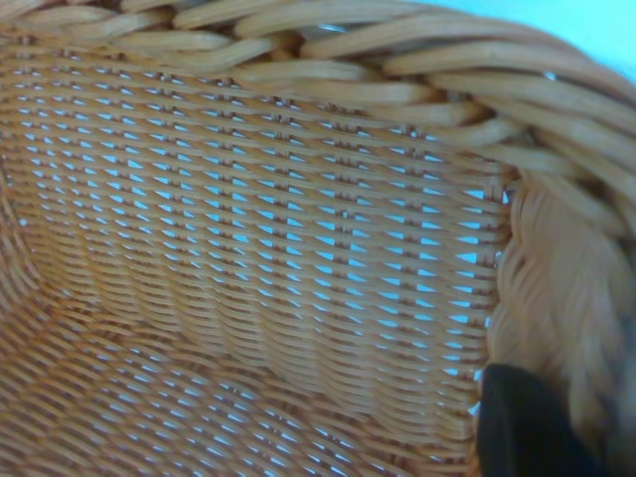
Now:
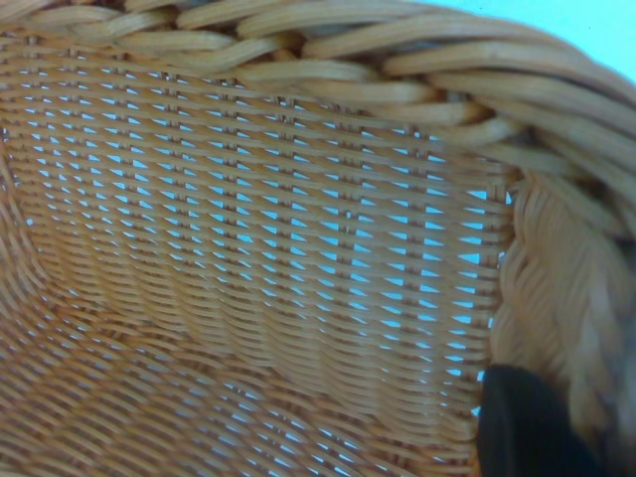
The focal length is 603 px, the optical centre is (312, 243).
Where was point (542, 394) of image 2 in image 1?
on the gripper
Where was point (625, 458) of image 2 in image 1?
on the gripper
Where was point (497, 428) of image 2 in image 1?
on the gripper
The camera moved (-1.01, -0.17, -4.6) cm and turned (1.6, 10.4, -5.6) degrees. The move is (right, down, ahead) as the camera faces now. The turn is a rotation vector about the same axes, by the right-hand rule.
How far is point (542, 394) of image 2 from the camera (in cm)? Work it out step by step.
In image 1: it moves with the camera, so can't triangulate
Depth ≈ 10.9 cm
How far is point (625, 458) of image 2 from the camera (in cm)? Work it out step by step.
In image 1: it moves with the camera, so can't triangulate
Depth ≈ 10.8 cm
